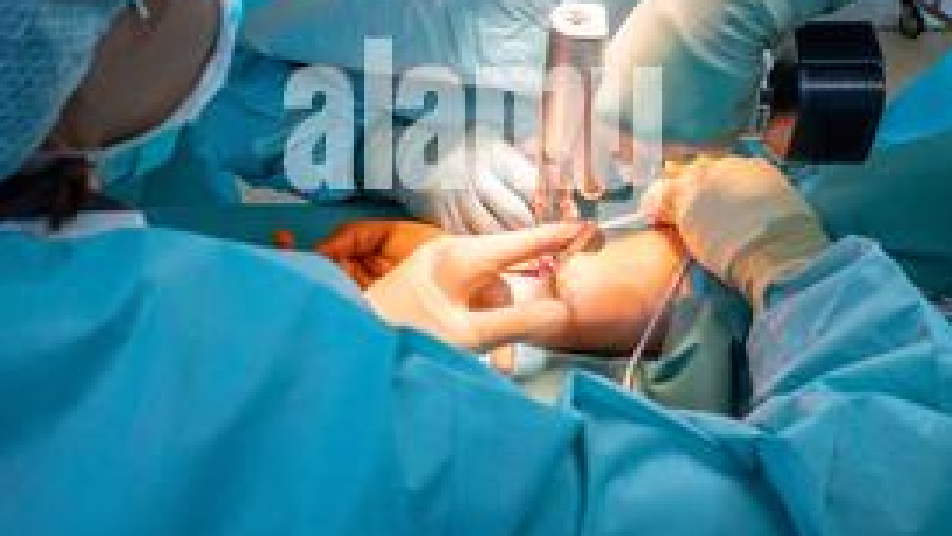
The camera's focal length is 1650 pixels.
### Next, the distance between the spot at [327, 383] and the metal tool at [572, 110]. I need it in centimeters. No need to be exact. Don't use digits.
Twenty-seven centimetres.

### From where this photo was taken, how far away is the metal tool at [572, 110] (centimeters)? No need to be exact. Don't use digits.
Eighty-nine centimetres.

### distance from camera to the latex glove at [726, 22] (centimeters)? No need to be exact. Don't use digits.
Ninety-five centimetres.

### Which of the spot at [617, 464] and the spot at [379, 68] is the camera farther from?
The spot at [379, 68].

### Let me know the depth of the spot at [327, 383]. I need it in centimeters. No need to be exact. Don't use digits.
Sixty-seven centimetres.

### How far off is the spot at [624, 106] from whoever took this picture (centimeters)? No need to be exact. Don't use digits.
Ninety-seven centimetres.

